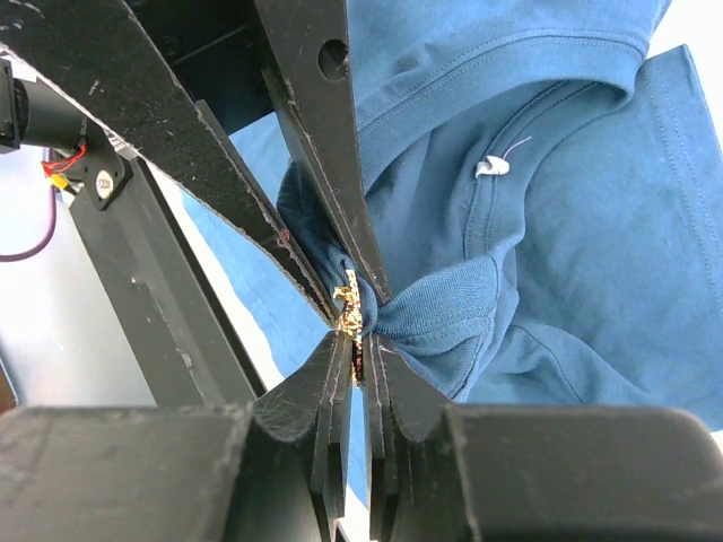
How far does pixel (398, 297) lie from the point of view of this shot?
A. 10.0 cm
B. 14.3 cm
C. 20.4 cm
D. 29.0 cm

B

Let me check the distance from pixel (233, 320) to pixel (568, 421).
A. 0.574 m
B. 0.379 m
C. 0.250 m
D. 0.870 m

B

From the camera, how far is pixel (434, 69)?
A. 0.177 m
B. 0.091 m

A

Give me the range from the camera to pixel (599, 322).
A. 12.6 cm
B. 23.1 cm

B

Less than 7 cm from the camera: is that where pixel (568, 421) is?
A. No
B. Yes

B

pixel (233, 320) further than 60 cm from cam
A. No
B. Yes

A

